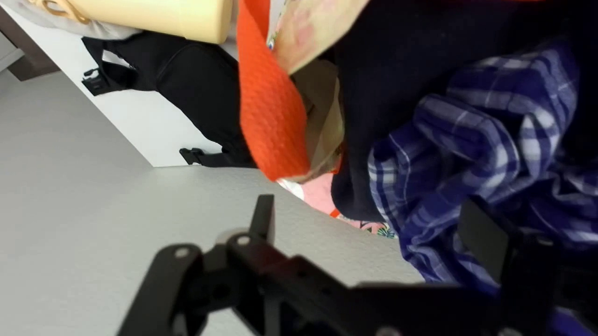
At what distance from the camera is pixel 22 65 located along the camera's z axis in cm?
182.1

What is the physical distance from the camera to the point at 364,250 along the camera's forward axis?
53.8 centimetres

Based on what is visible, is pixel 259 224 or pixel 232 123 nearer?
pixel 259 224

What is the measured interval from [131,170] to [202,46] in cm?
51.3

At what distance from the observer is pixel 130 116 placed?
714 millimetres

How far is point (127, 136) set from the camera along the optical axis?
30.36 inches

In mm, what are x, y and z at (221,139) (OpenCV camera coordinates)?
(-142, -54, 610)

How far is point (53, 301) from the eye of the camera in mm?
640

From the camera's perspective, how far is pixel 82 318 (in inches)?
23.45

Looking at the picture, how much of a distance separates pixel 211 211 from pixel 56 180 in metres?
0.552

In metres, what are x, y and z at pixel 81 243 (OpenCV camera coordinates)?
(-0.466, 0.158, 0.729)

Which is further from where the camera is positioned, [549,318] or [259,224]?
[259,224]

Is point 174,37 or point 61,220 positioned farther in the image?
point 61,220

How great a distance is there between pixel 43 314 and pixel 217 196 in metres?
0.372

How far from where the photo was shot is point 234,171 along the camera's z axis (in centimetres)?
75.3

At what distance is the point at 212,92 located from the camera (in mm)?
530

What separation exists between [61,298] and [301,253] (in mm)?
464
